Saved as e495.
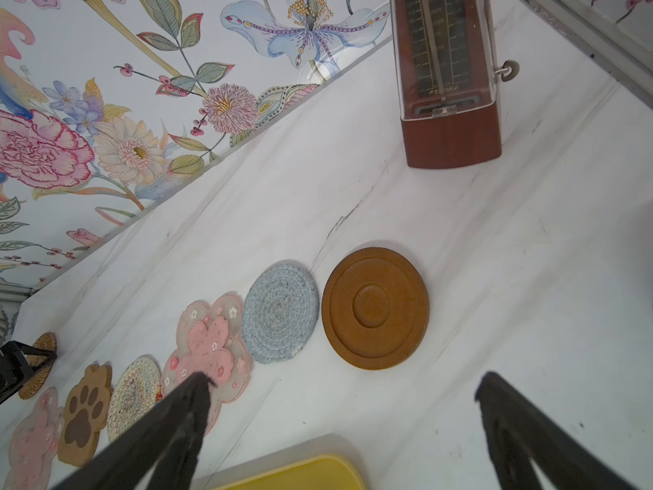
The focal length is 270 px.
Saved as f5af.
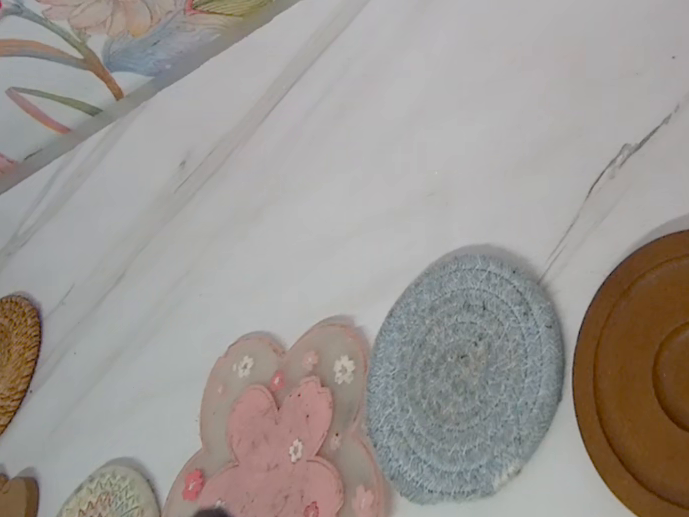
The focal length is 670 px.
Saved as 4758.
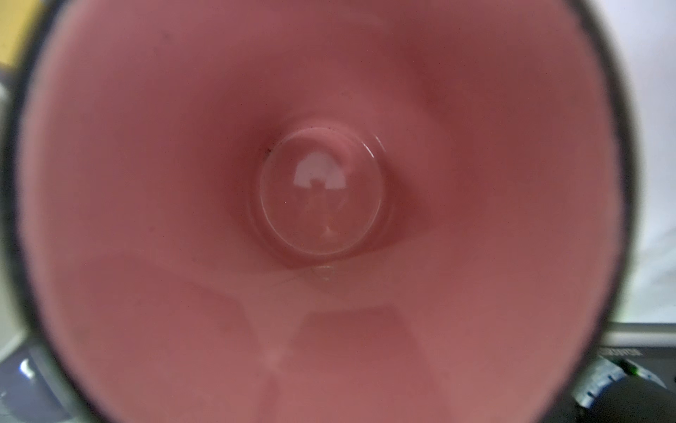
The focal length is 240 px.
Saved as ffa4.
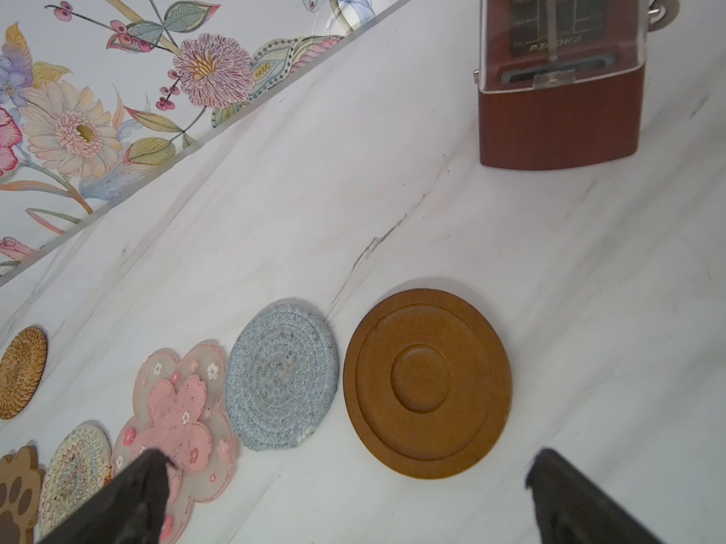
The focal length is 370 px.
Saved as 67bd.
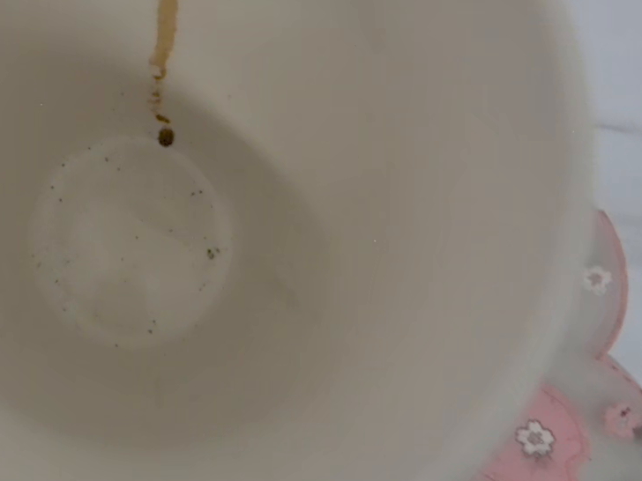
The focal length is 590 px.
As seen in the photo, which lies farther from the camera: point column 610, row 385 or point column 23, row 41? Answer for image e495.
point column 23, row 41
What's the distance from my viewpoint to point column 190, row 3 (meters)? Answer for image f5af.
0.571
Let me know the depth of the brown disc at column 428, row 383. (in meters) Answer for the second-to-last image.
0.240
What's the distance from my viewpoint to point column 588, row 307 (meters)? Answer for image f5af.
0.287
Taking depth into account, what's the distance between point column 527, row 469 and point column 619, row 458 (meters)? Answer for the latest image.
0.028
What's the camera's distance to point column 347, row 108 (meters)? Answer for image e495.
0.377
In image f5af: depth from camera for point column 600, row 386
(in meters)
0.265
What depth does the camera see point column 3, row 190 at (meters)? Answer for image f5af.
0.730
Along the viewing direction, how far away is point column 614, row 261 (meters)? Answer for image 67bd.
0.241
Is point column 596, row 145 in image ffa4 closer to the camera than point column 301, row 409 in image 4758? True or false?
False
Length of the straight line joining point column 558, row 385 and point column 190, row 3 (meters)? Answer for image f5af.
0.426
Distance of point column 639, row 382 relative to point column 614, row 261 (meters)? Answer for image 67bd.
0.037
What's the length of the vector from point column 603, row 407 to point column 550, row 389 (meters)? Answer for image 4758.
0.186
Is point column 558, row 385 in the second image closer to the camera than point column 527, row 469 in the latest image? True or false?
False
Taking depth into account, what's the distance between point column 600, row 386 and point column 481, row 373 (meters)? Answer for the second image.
0.061
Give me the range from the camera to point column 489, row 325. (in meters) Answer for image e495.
0.224
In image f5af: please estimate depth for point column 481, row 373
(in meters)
0.312
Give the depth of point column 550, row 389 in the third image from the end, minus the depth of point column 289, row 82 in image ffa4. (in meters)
-0.375
